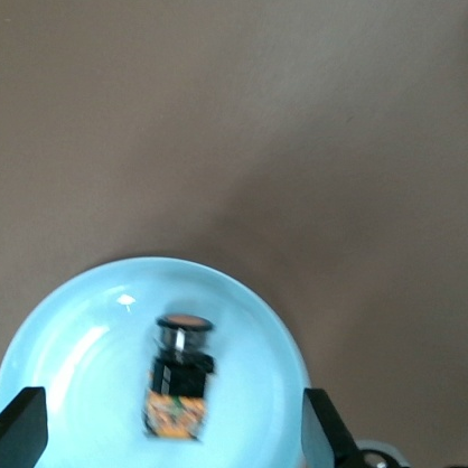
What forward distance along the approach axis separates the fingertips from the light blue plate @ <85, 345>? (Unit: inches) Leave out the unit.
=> 3.9
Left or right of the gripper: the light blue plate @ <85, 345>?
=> left
